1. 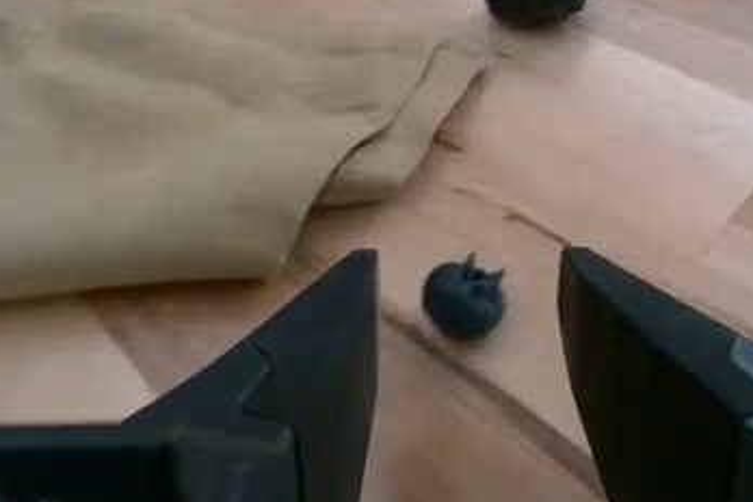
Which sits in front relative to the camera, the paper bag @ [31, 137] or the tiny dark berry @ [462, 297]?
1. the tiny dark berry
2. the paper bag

1

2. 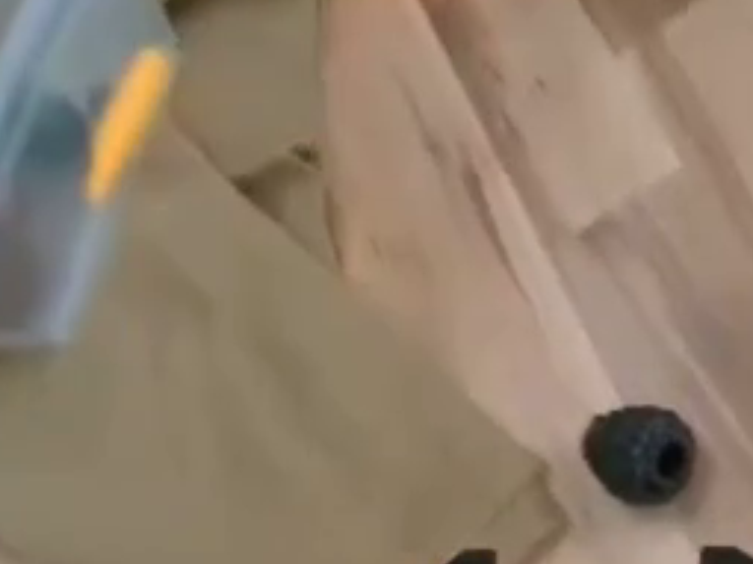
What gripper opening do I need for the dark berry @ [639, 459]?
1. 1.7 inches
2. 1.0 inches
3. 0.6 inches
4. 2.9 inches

2

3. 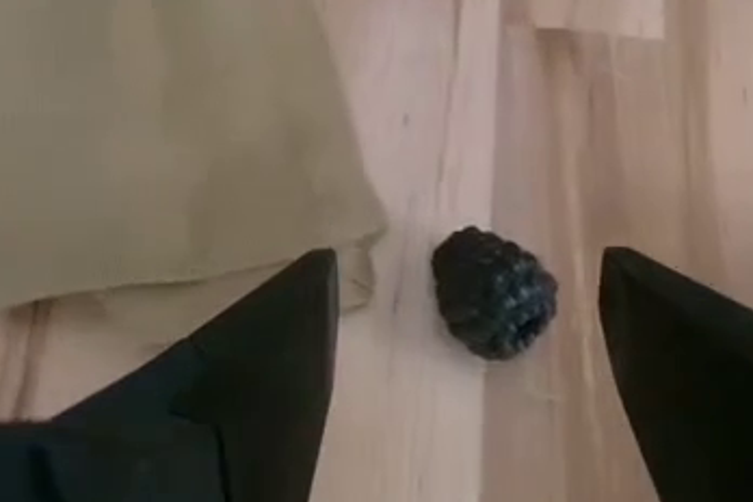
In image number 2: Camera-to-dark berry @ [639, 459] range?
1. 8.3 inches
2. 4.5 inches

1

